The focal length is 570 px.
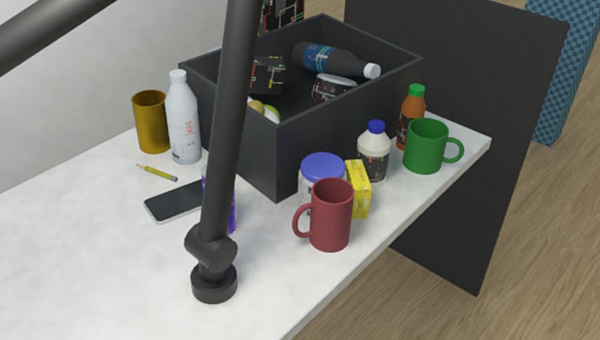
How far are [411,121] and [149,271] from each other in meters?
0.578

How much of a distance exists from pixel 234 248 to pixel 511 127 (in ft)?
3.218

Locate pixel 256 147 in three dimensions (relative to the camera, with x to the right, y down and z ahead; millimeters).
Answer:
(-78, -40, 1031)

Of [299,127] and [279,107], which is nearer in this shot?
[299,127]

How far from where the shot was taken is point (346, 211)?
3.019 feet

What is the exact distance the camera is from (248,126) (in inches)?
40.31

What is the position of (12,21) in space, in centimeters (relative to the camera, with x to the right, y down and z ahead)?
(-29.1, -15.0, 57.6)

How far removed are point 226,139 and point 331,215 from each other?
0.255m

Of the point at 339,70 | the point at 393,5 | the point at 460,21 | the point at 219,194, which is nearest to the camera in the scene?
the point at 219,194

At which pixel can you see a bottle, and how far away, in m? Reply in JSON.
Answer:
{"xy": [374, 153], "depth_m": 1.054}

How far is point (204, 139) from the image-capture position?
1.174 m

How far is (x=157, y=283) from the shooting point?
90.5cm

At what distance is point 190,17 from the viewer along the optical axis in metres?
1.539

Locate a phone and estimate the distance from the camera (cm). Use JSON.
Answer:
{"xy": [175, 203], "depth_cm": 104.4}

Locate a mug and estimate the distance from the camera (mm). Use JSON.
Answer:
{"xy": [428, 150], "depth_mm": 1109}

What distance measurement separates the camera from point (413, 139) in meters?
1.113

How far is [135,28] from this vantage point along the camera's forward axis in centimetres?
141.6

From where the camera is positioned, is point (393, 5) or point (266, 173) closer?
point (266, 173)

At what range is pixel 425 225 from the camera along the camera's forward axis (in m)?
1.902

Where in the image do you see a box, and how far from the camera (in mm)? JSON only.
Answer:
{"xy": [360, 188], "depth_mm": 995}

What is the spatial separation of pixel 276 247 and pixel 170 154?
0.342 metres
